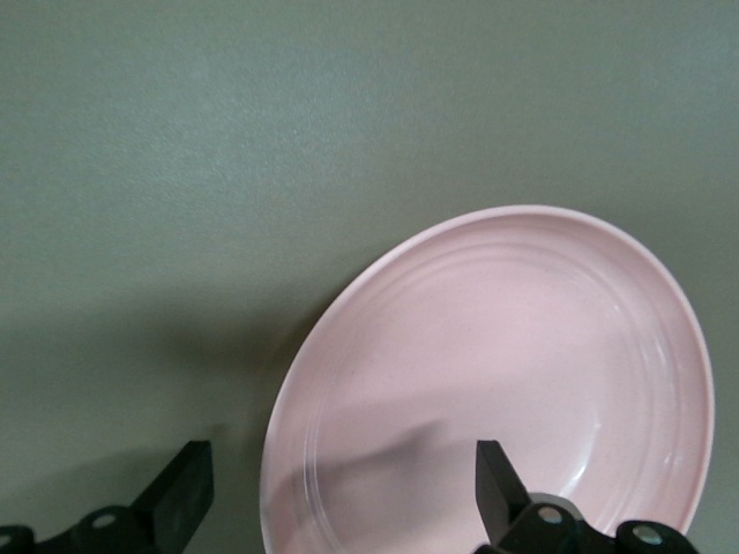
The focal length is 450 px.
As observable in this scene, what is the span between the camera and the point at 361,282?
0.154m

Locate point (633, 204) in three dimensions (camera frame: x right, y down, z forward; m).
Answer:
(0.122, -0.036, 0.208)

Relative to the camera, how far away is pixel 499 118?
0.185 m

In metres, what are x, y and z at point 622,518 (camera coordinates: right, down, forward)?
(0.116, 0.110, 0.205)

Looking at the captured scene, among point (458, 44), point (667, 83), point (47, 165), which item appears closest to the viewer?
point (47, 165)

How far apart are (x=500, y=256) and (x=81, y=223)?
0.502 feet

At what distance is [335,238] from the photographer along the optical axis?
17.1 centimetres

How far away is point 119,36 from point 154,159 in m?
0.040

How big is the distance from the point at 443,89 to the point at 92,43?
0.123 metres

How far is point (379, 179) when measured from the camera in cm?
17.3

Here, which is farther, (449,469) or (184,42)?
(449,469)

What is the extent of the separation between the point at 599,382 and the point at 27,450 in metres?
0.228

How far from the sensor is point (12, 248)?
14.3 cm

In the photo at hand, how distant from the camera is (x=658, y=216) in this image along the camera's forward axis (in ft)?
0.696

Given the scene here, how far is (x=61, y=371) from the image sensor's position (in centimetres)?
14.9

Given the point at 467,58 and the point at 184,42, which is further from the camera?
the point at 467,58

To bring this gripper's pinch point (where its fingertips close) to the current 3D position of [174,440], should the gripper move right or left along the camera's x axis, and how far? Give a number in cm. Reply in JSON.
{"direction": "left", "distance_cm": 6.2}

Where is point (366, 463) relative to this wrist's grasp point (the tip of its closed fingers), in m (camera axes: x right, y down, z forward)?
(0.008, 0.011, 0.016)

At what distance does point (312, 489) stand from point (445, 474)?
56 millimetres

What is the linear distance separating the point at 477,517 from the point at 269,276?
0.452ft

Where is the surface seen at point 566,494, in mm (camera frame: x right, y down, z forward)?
(90, 99, 206)

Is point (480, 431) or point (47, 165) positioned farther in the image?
point (480, 431)

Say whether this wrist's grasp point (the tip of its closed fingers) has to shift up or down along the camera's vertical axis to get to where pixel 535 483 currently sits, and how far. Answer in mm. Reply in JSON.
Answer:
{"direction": "down", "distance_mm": 29}

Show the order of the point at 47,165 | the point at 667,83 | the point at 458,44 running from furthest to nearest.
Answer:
the point at 667,83 > the point at 458,44 > the point at 47,165

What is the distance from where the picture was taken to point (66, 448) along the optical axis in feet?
0.498

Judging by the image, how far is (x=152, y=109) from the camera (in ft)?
0.492

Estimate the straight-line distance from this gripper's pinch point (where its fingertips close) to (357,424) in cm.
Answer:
1.3
